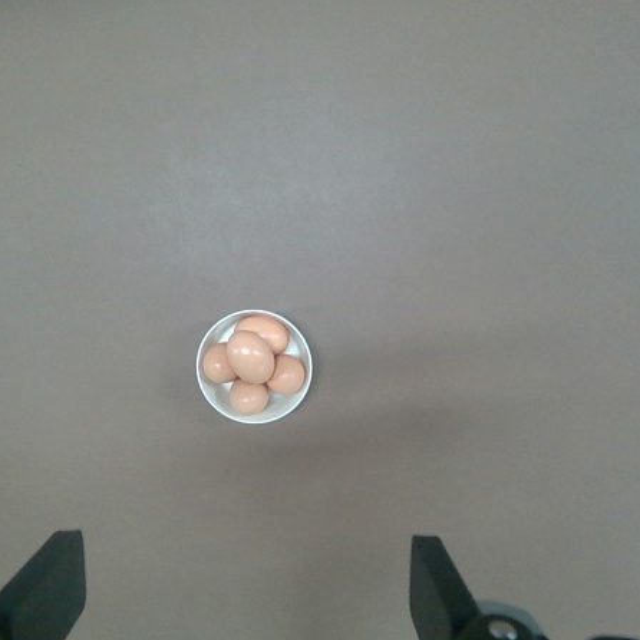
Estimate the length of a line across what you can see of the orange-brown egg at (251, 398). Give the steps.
Actual size ≈ 4.0 cm
Edge pixels: (229, 394), (267, 402)
Apparent size = √((267 − 229)² + (402 − 394)²) = 39 px
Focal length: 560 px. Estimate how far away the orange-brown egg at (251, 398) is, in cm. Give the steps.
Depth = focal length × actual size / apparent size = 560 × 4.0 / 39 = 57.4 cm
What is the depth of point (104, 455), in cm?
63.8
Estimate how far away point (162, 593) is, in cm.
66.1
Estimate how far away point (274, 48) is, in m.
0.569
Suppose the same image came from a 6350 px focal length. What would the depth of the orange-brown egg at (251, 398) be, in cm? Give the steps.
Depth = focal length × actual size / apparent size = 6350 × 4.0 / 39 = 651.3 cm
